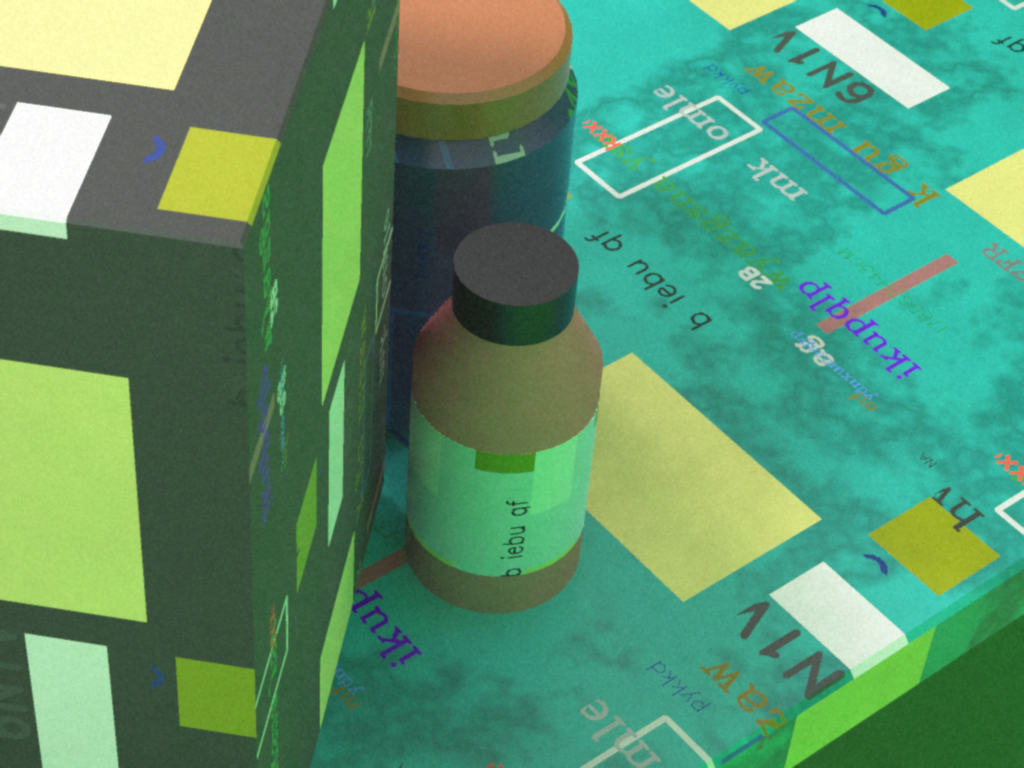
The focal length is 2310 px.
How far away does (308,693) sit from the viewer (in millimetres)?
539

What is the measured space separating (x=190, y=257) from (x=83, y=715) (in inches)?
5.22

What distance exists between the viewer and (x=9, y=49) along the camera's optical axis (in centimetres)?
40.8

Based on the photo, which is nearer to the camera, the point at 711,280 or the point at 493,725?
the point at 493,725

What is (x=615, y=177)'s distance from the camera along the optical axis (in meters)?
0.735

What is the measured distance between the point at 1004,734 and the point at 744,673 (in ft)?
1.786

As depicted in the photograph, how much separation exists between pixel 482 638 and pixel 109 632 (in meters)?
0.164

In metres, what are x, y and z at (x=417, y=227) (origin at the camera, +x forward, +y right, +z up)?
(0.588, -0.024, 0.040)

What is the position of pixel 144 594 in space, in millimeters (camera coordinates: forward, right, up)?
(441, -70, -40)

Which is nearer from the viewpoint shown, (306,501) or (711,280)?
(306,501)

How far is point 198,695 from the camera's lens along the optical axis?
0.461 meters

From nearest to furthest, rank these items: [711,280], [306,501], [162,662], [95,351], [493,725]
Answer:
1. [95,351]
2. [162,662]
3. [306,501]
4. [493,725]
5. [711,280]

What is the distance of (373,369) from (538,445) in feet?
0.151

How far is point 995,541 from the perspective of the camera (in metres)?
0.633

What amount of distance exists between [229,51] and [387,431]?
24.8 centimetres

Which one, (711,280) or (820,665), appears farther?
(711,280)

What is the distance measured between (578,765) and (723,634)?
5.8 centimetres

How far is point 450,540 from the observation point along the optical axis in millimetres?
588

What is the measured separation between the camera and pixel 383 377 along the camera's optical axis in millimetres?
595

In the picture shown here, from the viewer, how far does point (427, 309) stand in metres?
0.607

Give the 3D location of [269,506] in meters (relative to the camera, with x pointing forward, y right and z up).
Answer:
(0.441, -0.046, -0.023)

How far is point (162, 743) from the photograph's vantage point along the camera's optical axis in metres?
0.474

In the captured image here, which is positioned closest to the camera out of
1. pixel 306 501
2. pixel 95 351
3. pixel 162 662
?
pixel 95 351
